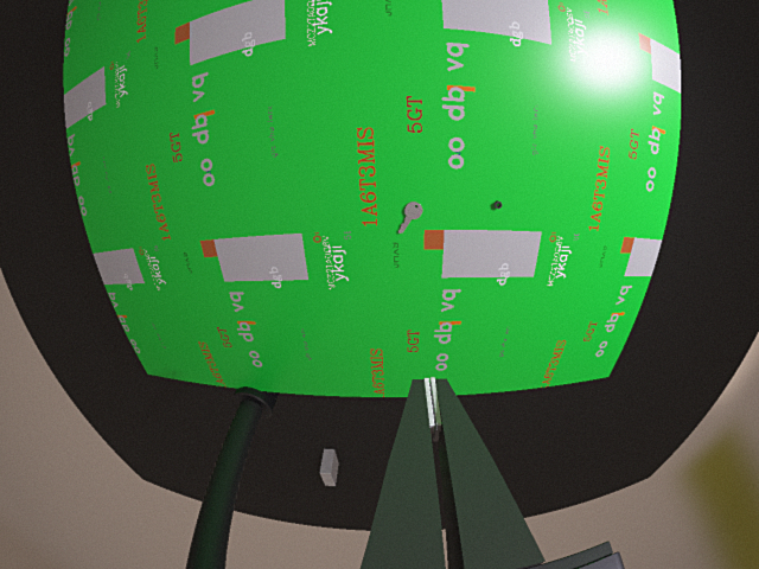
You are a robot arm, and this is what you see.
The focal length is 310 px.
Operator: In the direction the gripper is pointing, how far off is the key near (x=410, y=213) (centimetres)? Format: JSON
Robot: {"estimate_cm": 26.8}
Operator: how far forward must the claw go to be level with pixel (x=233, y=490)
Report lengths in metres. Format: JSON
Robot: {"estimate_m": 0.058}
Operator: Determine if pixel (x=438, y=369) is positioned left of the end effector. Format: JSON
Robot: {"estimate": false}
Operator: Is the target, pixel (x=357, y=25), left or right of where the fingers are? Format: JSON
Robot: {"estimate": "left"}
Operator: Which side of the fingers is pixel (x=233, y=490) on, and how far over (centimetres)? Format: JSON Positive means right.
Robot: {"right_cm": -25.8}
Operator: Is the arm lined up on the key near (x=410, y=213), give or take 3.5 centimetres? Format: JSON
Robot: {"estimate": true}
